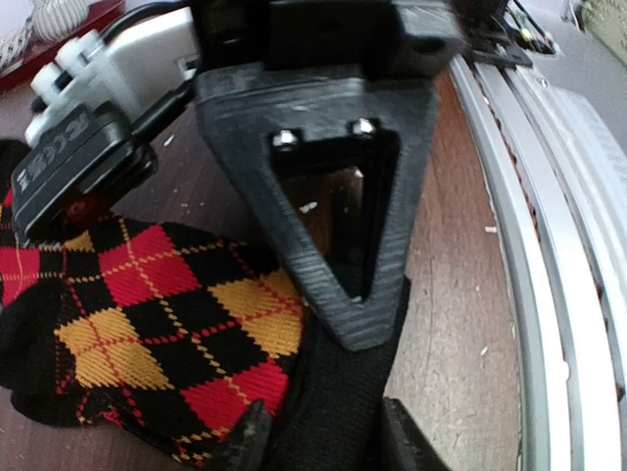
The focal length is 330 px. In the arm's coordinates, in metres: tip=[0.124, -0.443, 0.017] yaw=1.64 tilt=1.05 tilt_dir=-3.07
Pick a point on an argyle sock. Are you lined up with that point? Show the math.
Argyle sock: at (151, 329)
Going straight down, the gripper lands at: (325, 413)
Error right in the image ≈ -0.062 m
Error up in the image ≈ 0.023 m
Image right, in the arm's axes = (cos(yaw), sin(yaw)) = (cos(1.64), sin(1.64)) = (-0.069, 0.998)
Image up, in the arm's axes = (-sin(yaw), cos(yaw)) = (-0.998, -0.069)
Move = error right · image right + error up · image up = -0.062 · (-0.069, 0.998) + 0.023 · (-0.998, -0.069) = (-0.019, -0.063) m
Goal = tip + move = (0.124, -0.443) + (-0.019, -0.063) = (0.105, -0.506) m
Distance to move = √((-0.019)² + (-0.063)²) = 0.066 m
Lined up (within 0.02 m)? 0.066 ≥ 0.02, so no
